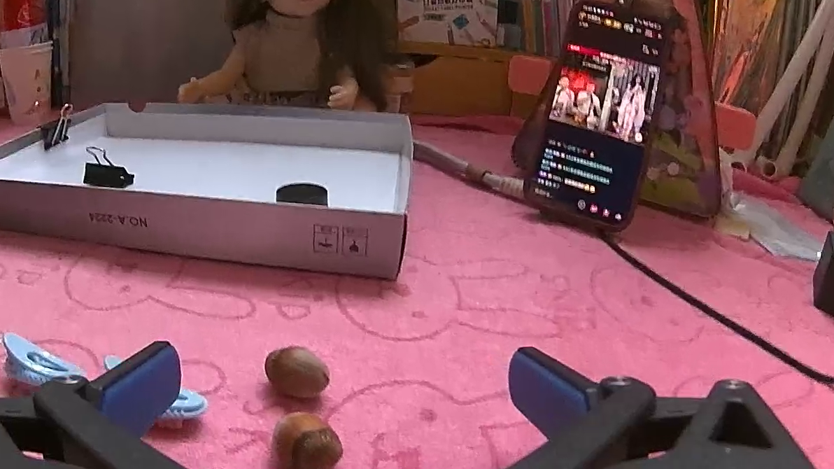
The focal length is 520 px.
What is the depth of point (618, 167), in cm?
32.2
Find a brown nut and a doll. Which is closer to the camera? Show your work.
Brown nut: pixel (294, 371), depth ≈ 17.6 cm
Doll: pixel (311, 20), depth ≈ 50.1 cm
Depths: 17.6 < 50.1
Closer: brown nut
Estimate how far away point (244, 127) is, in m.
0.470
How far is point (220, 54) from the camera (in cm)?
59.6
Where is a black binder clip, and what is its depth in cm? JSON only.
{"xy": [101, 172], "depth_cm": 34.5}
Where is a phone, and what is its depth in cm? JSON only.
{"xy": [598, 106], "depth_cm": 33.2}
